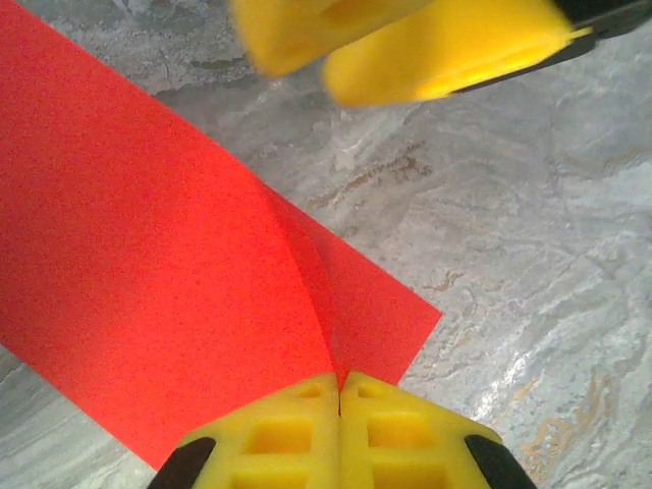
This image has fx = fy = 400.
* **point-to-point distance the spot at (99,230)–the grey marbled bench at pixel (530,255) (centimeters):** 16.2
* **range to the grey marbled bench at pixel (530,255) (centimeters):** 15.5
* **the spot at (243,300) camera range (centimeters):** 14.1
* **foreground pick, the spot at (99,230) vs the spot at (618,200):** spot at (99,230)
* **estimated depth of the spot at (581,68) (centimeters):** 17.7
